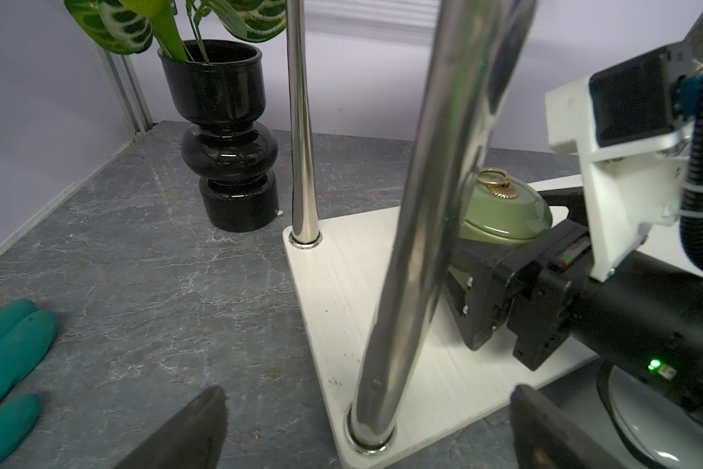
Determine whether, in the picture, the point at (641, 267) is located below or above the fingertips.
above
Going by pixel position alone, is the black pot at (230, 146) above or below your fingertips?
above
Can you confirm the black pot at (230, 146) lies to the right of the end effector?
no
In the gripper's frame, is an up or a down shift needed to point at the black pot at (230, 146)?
up
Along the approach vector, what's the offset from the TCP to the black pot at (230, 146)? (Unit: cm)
approximately 25.2 centimeters
